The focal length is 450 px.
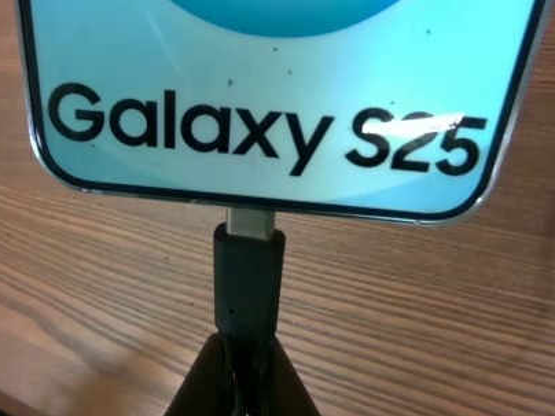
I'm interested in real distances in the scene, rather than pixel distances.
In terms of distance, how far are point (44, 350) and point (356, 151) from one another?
0.455 metres

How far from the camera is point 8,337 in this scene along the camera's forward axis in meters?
0.442

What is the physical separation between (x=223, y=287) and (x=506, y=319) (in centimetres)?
24.6

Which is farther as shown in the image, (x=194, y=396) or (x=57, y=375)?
(x=57, y=375)

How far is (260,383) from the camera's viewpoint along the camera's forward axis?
0.237 ft

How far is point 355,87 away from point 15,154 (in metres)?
0.473

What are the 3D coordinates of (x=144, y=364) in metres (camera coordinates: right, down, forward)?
(-0.114, 0.133, 0.377)

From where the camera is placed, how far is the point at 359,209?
0.224 feet

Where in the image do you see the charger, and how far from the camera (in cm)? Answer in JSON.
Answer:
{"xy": [249, 282], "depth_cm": 8.4}

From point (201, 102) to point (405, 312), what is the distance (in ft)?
0.875

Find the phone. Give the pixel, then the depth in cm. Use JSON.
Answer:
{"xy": [276, 83], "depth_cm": 6.1}

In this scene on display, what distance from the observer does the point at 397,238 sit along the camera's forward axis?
29.9cm

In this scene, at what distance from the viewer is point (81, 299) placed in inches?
15.91

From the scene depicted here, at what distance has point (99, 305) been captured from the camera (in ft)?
1.297

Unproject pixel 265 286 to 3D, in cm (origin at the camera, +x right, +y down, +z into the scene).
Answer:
(-0.2, 1.5, 8.4)

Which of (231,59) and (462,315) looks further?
(462,315)

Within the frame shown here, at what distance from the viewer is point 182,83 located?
6.1cm

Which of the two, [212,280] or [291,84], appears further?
[212,280]

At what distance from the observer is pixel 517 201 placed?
0.898 feet
